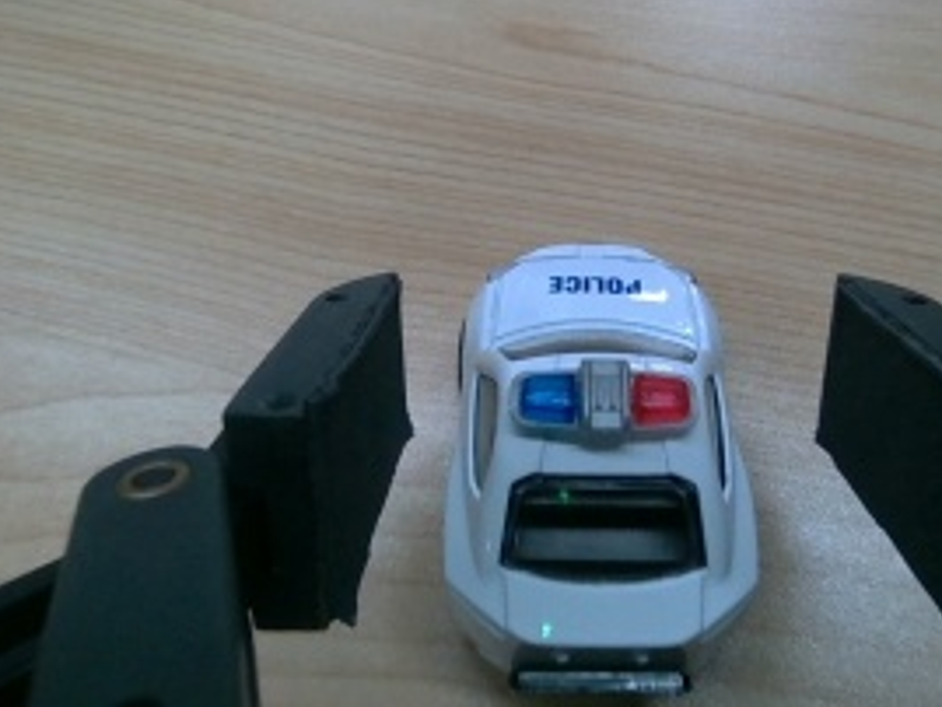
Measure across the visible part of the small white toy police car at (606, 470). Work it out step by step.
Physical span ≈ 3.8 cm
Edge pixels: (453, 470), (744, 470)
Apparent span = 744 − 453 = 291 px
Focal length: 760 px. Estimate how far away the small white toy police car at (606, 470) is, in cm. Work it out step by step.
Depth = focal length × physical span / apparent span = 760 × 3.8 / 291 = 9.9 cm
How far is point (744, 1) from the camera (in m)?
0.180
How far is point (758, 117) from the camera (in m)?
0.162
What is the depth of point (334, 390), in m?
0.072
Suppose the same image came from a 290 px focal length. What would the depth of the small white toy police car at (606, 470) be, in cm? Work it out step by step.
Depth = focal length × physical span / apparent span = 290 × 3.8 / 291 = 3.8 cm
